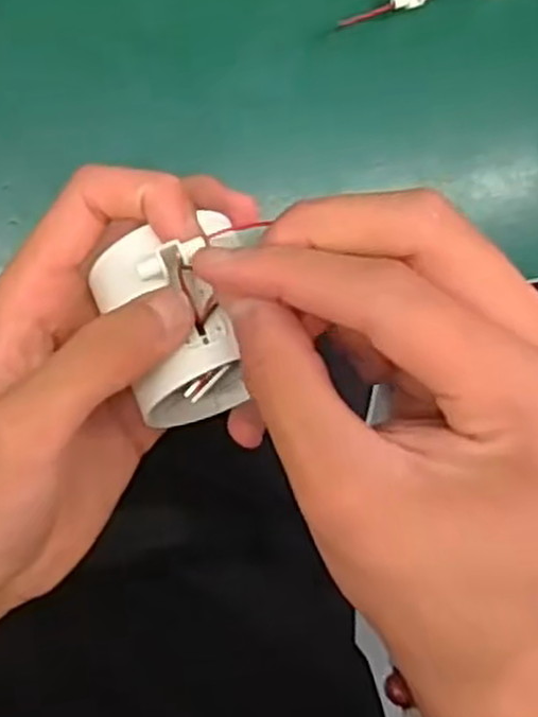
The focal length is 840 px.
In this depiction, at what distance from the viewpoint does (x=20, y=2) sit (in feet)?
1.304

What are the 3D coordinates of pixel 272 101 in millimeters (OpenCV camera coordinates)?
(1, -136, 436)

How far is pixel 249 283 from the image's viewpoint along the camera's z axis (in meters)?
0.224

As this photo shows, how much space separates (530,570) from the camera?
0.750 feet

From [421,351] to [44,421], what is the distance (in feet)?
0.337

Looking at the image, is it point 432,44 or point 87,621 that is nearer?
point 87,621

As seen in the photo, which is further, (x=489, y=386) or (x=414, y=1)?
(x=414, y=1)

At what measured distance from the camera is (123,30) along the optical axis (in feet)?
1.357

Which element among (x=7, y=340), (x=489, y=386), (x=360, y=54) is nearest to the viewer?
(x=489, y=386)

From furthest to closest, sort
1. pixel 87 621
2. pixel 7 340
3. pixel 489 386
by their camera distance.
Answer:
1. pixel 87 621
2. pixel 7 340
3. pixel 489 386

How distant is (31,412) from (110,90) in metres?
0.241

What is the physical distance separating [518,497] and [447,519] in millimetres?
18

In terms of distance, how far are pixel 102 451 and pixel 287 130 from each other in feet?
0.714

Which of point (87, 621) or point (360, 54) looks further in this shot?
point (360, 54)

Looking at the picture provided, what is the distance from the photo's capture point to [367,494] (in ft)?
0.750

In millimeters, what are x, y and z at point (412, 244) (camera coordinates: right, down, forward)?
(36, -30, 225)

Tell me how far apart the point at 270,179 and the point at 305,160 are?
0.069 ft

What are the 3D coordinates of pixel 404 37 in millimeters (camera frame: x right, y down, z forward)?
(71, -172, 447)

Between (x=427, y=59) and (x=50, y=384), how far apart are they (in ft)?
1.034

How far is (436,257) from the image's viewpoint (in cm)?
22.4

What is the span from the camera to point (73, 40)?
40.8 centimetres

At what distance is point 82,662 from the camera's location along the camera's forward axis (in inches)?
14.13

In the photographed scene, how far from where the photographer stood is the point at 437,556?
227 millimetres
